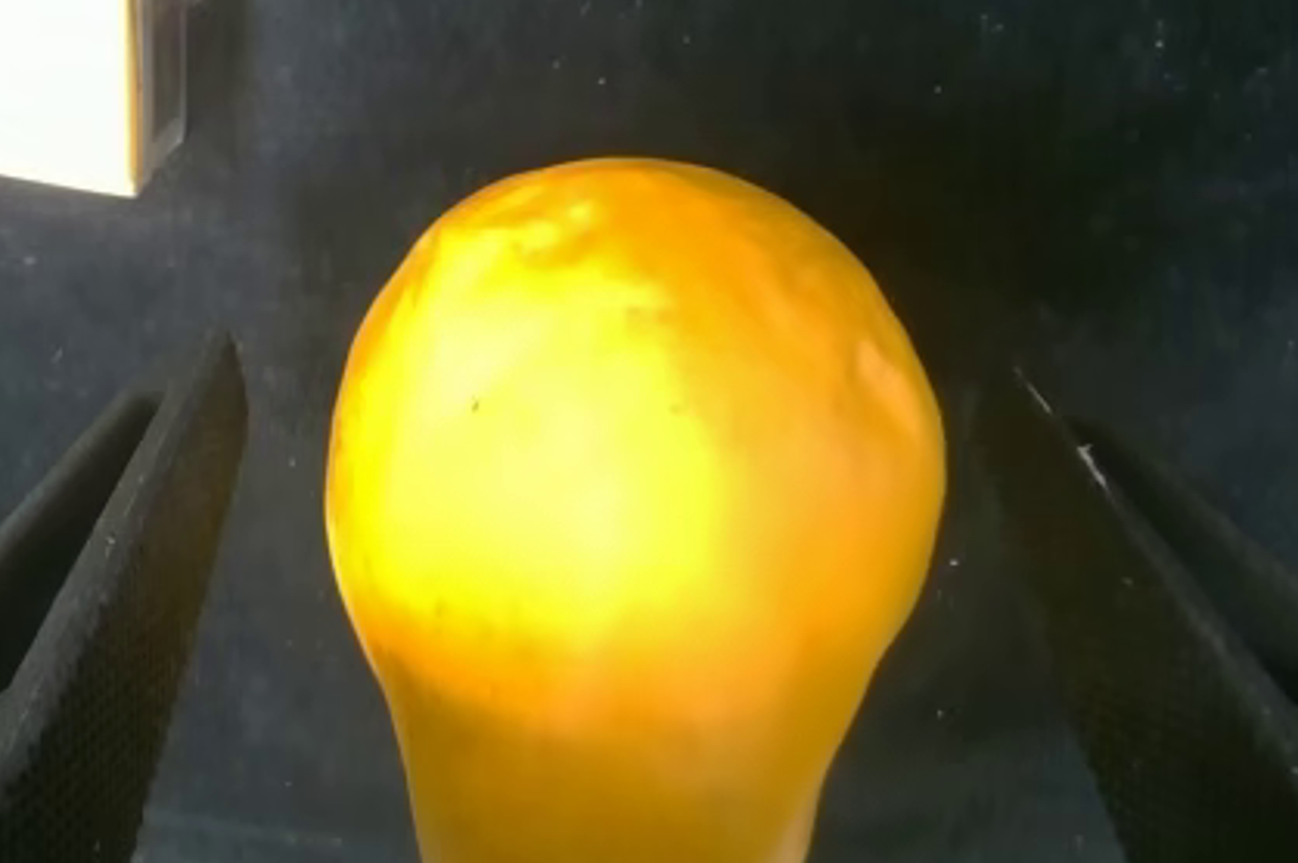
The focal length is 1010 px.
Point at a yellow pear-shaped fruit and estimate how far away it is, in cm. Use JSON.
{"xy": [638, 538], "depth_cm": 8.3}
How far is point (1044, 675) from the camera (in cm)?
17.2
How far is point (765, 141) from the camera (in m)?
0.119
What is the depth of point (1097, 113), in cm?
11.7
